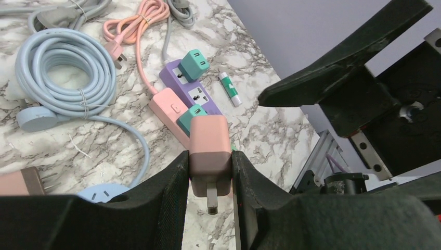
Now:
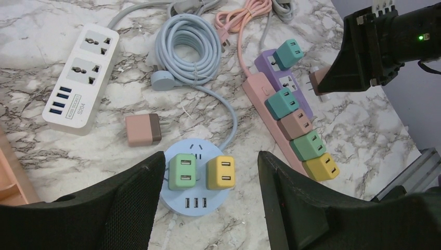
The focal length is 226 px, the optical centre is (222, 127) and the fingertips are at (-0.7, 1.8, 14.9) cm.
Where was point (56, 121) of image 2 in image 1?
out of view
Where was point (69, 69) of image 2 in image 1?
out of view
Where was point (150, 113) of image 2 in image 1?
[23, 168]
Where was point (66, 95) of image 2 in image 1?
out of view
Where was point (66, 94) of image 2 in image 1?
out of view
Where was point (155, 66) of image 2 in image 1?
[22, 101]
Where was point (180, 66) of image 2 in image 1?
[60, 97]
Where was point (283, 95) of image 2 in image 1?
[194, 113]
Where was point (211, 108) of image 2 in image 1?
[115, 139]
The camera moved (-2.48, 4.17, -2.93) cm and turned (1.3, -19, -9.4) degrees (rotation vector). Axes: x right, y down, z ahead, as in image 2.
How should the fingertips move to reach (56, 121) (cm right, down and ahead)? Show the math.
Same point in image 1: out of view, so can't triangulate
Estimated depth ≈ 26.6 cm
Right of the camera ≈ -19.7 cm
Down from the camera ≈ -0.7 cm
Offset = (right, down, depth) − fingertips = (-19.7, -0.7, 26.6) − (-0.7, 1.8, 14.9) = (-19.0, -2.5, 11.7) cm
Between the fingers? no
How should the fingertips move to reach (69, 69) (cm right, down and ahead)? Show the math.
Same point in image 1: out of view, so can't triangulate
Estimated depth ≈ 29.2 cm
Right of the camera ≈ -20.0 cm
Down from the camera ≈ -7.6 cm
Offset = (right, down, depth) − fingertips = (-20.0, -7.6, 29.2) − (-0.7, 1.8, 14.9) = (-19.3, -9.4, 14.3) cm
Between the fingers? no
